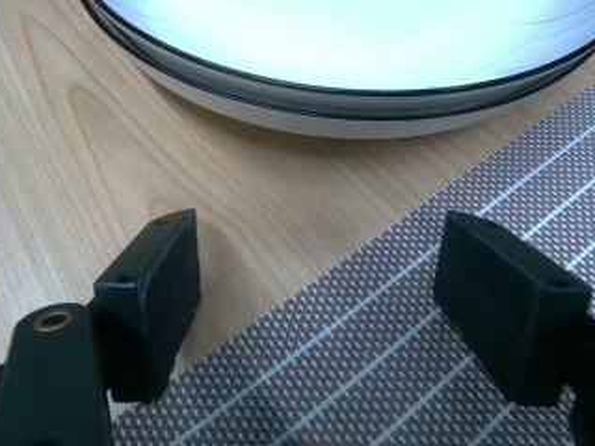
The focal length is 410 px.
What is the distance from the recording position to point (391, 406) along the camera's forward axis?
93mm

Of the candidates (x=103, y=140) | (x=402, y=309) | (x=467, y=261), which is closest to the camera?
(x=467, y=261)

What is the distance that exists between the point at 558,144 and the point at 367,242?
0.075 metres

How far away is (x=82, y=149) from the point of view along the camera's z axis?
125 mm

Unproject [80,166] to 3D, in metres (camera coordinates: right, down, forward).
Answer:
(-0.067, -0.018, 0.122)

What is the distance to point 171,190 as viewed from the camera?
0.119 metres

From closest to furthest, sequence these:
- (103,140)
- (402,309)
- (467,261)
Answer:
1. (467,261)
2. (402,309)
3. (103,140)

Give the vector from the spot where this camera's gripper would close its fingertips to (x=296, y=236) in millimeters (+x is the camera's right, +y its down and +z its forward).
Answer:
(-4, -2, 1)

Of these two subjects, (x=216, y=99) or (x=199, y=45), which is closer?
(x=216, y=99)

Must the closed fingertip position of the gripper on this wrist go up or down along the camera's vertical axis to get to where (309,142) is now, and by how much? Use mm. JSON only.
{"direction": "up", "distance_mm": 32}

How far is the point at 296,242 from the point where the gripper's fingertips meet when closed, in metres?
0.004

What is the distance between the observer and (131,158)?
0.408 feet

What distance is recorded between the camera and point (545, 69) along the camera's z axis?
0.307 feet

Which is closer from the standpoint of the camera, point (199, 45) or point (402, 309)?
point (402, 309)

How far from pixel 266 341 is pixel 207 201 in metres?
0.044

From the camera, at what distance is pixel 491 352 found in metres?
0.072

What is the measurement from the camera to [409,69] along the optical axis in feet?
0.440

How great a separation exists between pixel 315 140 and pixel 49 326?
0.093 meters

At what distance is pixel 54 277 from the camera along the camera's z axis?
104 millimetres

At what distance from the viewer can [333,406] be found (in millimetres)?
93

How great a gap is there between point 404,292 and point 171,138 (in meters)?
0.085

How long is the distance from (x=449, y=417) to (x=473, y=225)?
0.045 metres

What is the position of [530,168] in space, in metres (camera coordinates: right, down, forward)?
(0.073, -0.017, 0.129)

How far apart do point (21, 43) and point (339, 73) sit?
0.400 ft

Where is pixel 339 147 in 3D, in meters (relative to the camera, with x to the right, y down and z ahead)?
(0.013, -0.024, 0.130)

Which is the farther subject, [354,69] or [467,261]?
[354,69]

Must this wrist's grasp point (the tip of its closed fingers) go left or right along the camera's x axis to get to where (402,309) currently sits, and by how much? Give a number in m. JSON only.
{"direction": "right", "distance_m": 0.023}
